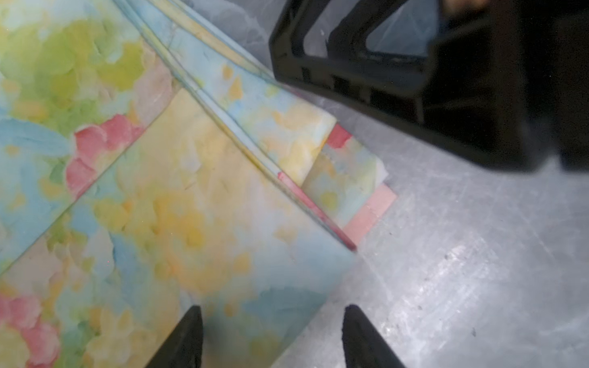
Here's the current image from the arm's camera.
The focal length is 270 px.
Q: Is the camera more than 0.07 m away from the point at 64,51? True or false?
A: true
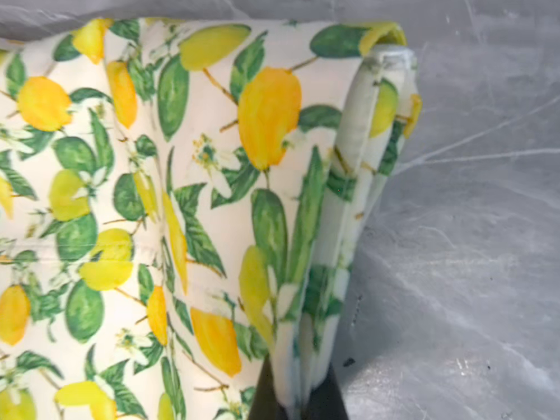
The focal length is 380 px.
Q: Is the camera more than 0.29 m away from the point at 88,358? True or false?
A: false
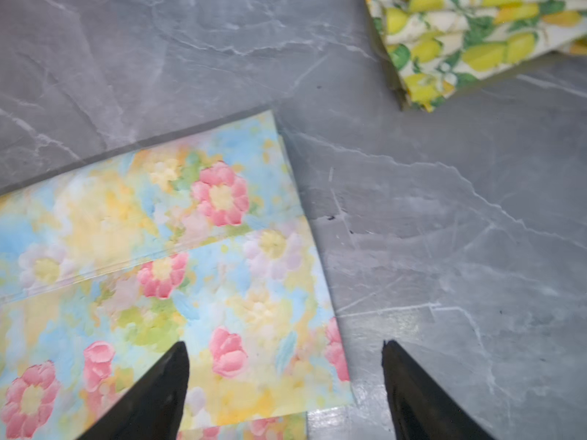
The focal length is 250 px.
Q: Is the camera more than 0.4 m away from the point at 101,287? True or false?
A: false
